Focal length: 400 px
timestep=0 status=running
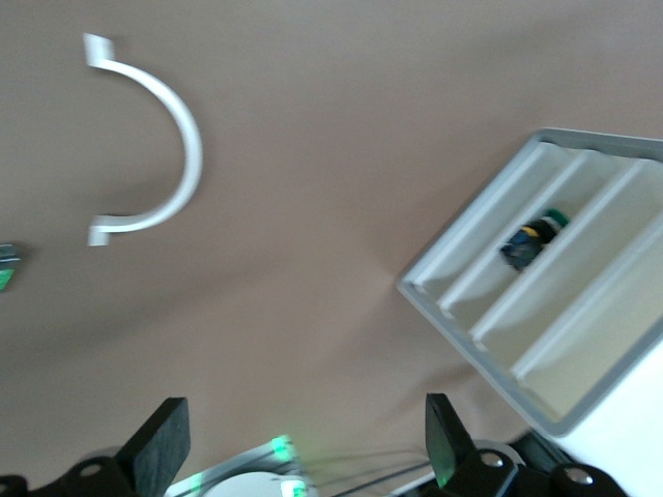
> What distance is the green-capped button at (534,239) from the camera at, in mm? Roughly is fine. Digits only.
447
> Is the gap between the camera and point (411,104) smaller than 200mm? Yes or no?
no
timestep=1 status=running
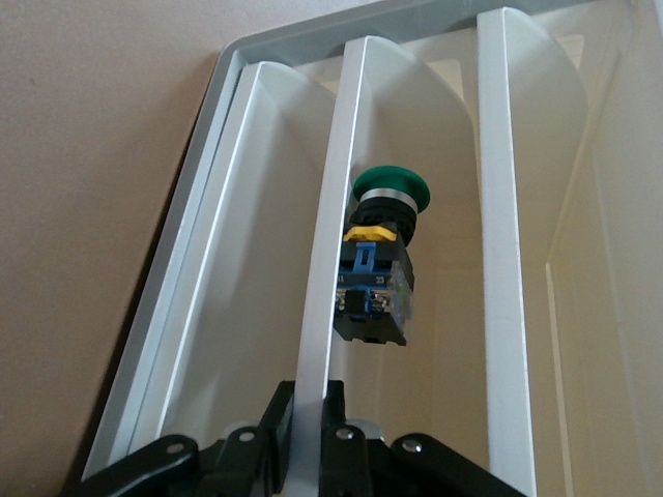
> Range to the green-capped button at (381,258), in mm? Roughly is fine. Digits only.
159
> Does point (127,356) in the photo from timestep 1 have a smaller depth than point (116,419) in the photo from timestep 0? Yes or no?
yes
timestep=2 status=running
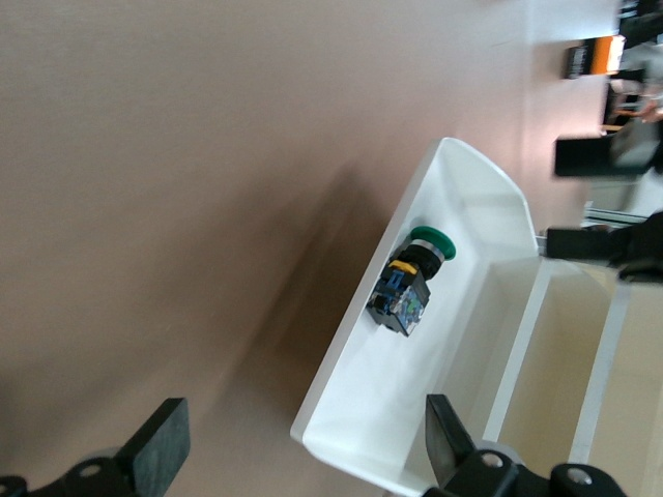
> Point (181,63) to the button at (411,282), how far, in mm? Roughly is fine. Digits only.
203
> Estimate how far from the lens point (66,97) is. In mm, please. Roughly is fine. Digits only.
192
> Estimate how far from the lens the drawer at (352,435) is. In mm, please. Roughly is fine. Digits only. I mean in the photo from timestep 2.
335
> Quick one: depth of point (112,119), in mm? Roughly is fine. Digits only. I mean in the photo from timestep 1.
170
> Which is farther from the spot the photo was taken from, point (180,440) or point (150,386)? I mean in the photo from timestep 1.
point (150,386)
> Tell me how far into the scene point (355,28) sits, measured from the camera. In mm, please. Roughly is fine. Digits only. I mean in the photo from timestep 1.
211
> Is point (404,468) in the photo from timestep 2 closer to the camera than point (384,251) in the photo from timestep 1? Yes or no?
no
